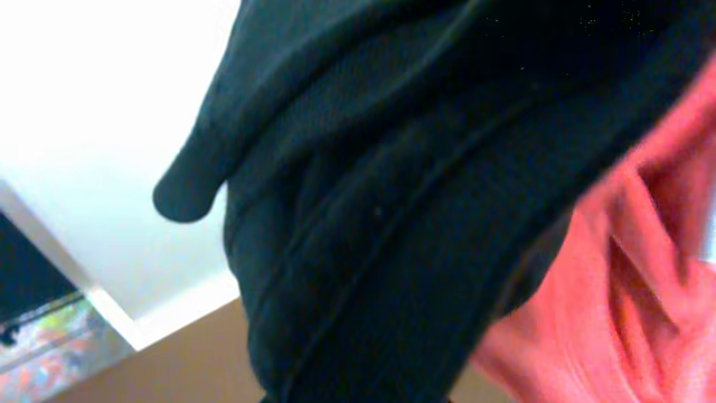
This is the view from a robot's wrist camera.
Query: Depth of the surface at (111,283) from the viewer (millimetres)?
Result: about 386 mm
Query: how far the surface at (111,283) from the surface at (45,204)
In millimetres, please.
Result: about 117 mm
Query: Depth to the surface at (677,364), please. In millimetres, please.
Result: about 118 mm
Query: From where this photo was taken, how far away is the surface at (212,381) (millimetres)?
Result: about 413 mm
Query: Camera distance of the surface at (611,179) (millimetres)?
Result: about 126 mm
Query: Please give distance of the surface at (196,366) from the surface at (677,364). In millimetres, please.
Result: about 451 mm
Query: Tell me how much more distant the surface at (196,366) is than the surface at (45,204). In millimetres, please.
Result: about 120 mm
